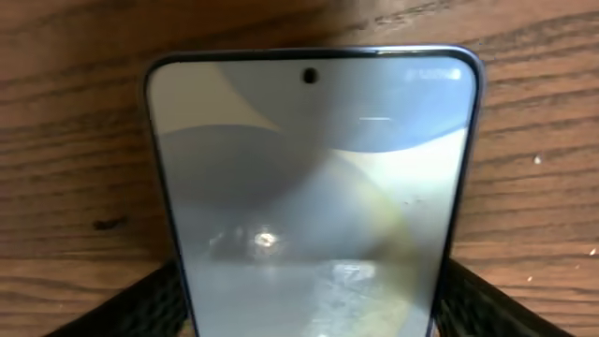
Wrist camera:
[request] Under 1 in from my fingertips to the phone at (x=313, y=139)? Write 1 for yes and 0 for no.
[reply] 0
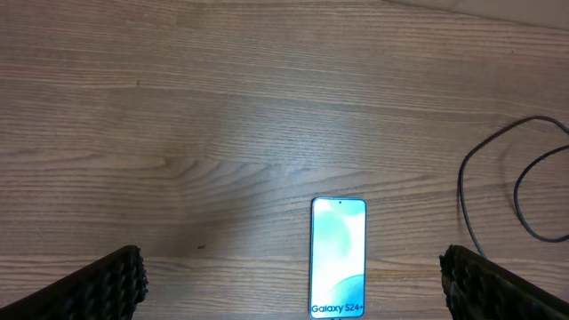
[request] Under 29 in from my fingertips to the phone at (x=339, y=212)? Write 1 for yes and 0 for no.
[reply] 1
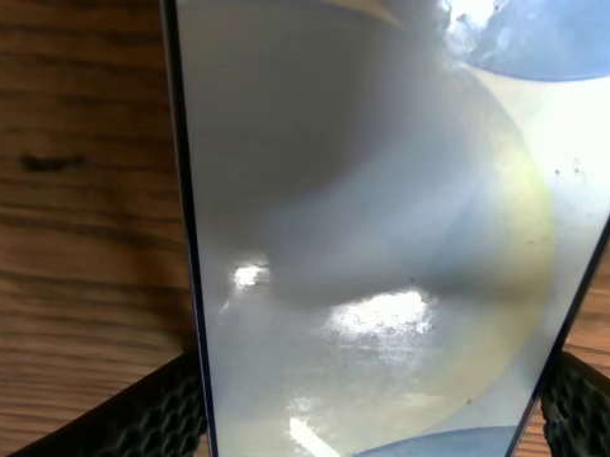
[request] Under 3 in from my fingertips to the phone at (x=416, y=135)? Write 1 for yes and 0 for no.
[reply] 1
